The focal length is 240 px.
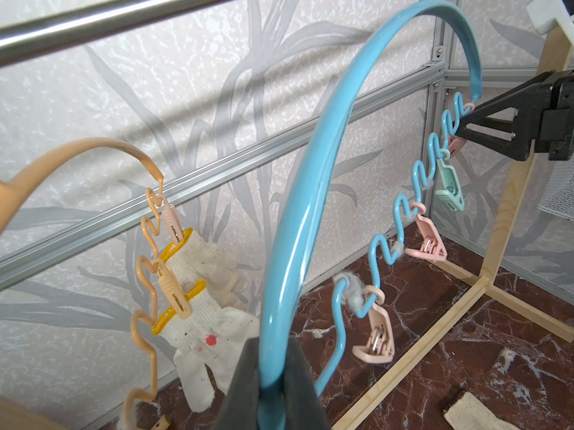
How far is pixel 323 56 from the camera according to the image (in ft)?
1.474

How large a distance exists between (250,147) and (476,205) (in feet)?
2.028

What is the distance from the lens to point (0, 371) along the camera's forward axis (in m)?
0.387

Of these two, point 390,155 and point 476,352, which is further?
point 390,155

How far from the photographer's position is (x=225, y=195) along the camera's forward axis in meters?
0.466

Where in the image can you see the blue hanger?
[303, 186]

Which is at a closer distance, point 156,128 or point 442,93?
point 156,128

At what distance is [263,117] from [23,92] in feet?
1.067

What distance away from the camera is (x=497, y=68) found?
502 mm

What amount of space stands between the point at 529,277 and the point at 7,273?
966 mm

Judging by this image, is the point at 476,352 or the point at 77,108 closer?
the point at 77,108

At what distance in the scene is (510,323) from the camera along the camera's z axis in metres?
0.498

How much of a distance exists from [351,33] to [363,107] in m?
0.127

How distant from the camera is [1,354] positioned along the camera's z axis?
37.8cm

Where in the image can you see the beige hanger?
[95, 141]

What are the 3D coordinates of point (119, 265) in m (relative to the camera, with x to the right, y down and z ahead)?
(-0.302, 0.085, 0.419)

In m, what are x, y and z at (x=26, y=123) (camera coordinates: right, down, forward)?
(-0.333, -0.110, 0.289)

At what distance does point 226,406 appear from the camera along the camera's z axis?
62mm

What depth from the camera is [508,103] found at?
25.7 centimetres
